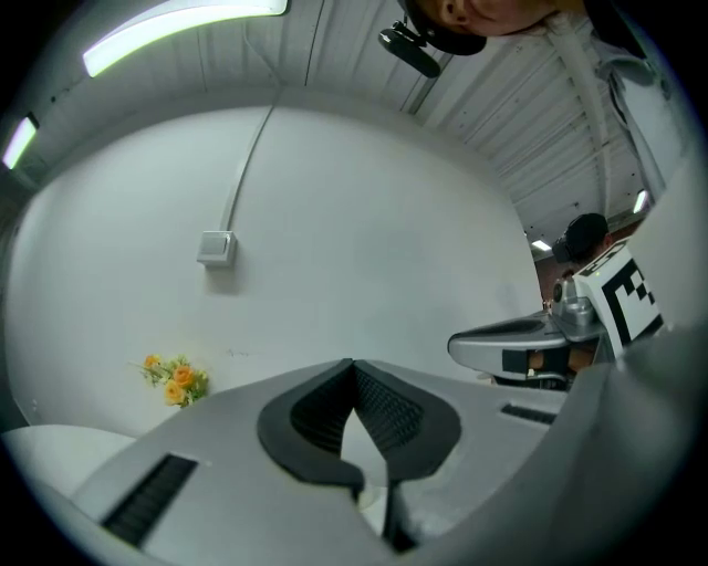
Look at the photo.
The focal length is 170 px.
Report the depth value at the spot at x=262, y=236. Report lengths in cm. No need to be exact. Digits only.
45

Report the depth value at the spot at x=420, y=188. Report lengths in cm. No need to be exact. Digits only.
70

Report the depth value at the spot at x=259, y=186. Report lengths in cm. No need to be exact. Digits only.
49

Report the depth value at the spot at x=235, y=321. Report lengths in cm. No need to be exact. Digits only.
37

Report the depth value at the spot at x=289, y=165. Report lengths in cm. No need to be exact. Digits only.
54

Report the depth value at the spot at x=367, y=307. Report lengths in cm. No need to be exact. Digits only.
48

